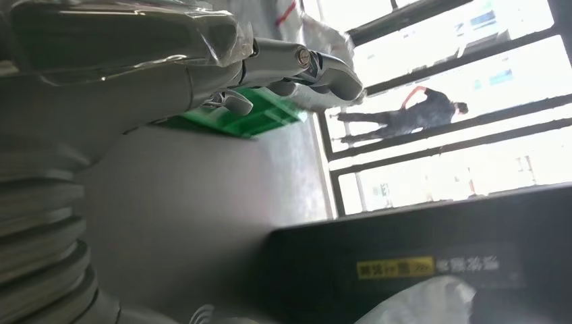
Depth reading at pixel column 353, row 312? [inches] -> 12.7 inches.
